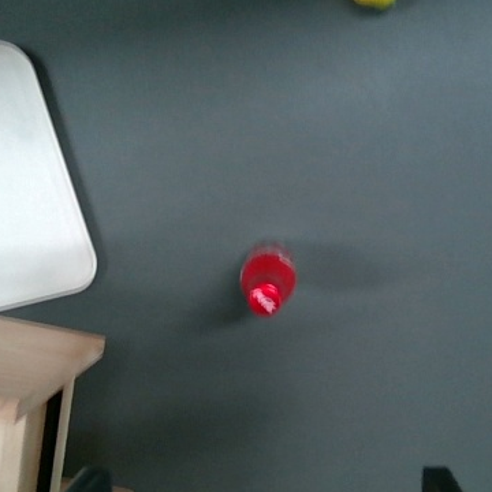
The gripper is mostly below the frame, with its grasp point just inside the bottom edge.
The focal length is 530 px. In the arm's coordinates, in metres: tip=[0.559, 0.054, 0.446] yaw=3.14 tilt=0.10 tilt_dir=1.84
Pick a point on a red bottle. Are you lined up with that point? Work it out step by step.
Red bottle: at (268, 278)
Spot straight below the gripper: (274, 280)
Error right in the picture ~ -0.005 m
Error up in the picture ~ 0.001 m
Picture right, in the arm's axes = (cos(yaw), sin(yaw)) = (cos(3.14), sin(3.14)) = (-1.000, 0.002)
Picture up, in the arm's axes = (-sin(yaw), cos(yaw)) = (-0.002, -1.000)
Move = error right * picture right + error up * picture up = -0.005 * (-1.000, 0.002) + 0.001 * (-0.002, -1.000) = (0.005, -0.001) m
Target = tip + move = (0.559, 0.054) + (0.005, -0.001) = (0.564, 0.053) m
Length of the move = sqrt(0.005**2 + (-0.001)**2) = 0.005 m
Lined up (within 0.02 m)? 0.005 < 0.02, so yes
